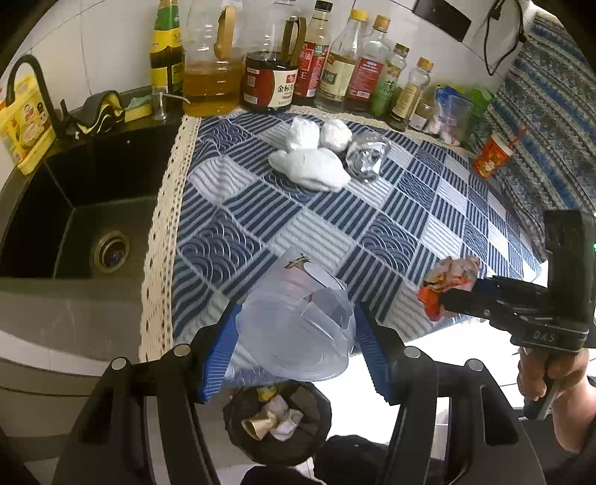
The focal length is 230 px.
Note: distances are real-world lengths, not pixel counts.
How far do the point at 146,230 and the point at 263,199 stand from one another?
33.1 centimetres

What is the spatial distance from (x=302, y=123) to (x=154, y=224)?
23.5cm

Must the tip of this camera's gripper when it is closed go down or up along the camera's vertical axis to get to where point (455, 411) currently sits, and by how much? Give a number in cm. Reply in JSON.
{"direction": "down", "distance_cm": 1.9}

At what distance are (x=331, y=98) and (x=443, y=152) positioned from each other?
12.72 inches

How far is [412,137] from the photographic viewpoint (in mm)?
466

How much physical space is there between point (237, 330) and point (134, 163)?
1.531 ft

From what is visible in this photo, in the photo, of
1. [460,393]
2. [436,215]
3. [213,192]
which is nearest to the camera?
[460,393]

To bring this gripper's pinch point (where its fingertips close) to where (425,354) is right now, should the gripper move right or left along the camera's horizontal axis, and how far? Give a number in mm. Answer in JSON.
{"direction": "right", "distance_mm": 48}

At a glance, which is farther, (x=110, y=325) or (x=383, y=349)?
(x=110, y=325)

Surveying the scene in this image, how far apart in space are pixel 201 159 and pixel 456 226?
423mm

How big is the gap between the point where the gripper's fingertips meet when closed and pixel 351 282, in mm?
125

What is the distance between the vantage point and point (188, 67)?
261mm

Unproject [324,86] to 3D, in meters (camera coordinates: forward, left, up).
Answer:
(0.381, -0.052, 0.330)

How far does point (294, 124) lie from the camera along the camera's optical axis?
0.290 metres

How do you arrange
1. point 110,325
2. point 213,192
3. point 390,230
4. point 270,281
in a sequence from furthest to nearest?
1. point 390,230
2. point 213,192
3. point 110,325
4. point 270,281

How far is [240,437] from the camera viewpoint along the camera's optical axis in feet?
1.265

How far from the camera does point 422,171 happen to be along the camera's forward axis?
39.2cm

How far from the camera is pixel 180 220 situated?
236mm

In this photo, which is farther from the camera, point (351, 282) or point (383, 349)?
point (351, 282)

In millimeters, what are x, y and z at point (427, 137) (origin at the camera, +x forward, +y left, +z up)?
(494, -343, 298)

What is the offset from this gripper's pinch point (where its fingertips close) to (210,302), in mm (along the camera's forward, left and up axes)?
(68, 82, -15)

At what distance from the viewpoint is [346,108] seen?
44.9 centimetres

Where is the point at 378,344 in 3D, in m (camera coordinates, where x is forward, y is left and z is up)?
(0.081, -0.031, -0.037)

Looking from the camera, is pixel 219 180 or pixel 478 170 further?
pixel 478 170

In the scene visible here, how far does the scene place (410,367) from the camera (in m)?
0.066

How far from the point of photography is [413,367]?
6.5 cm

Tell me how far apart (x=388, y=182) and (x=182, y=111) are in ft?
1.321
